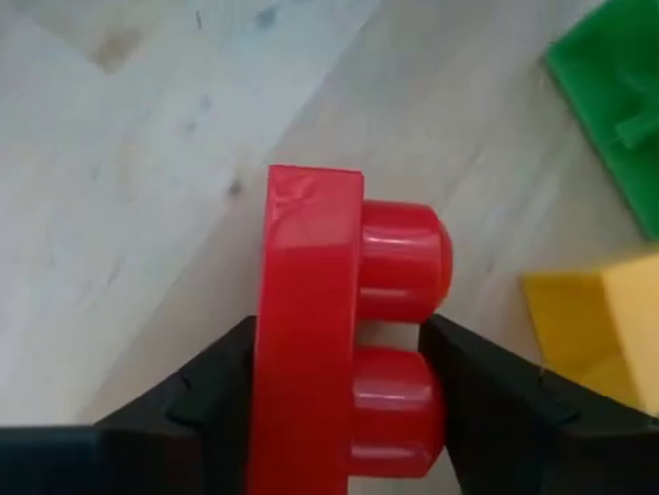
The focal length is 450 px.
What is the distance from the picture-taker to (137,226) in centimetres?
11.3

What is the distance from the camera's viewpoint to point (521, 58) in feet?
0.432

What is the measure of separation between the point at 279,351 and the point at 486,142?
3.36 inches

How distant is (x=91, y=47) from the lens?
0.116 metres

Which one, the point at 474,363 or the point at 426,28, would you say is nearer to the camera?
the point at 474,363

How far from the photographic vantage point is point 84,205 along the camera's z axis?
0.112 meters

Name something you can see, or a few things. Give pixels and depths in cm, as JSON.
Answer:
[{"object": "yellow block", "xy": [639, 330], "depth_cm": 10.1}, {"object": "table", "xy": [62, 206], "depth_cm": 11.1}, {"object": "red block", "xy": [328, 316], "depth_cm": 8.4}]

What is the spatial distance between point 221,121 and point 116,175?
3.1 centimetres

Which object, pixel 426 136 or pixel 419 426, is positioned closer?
pixel 419 426

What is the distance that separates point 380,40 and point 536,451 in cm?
10.8

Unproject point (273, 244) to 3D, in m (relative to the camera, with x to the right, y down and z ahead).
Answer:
(-0.011, -0.001, 0.085)

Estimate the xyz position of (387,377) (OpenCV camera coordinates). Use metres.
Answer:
(0.012, 0.026, 0.090)

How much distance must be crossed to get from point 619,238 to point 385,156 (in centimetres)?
7.1

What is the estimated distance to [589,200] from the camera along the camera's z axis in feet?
0.428

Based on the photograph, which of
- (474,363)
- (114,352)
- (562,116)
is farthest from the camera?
(562,116)

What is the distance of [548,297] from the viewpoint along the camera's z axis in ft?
0.385

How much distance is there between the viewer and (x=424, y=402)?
89 millimetres

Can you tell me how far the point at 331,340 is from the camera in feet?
0.275
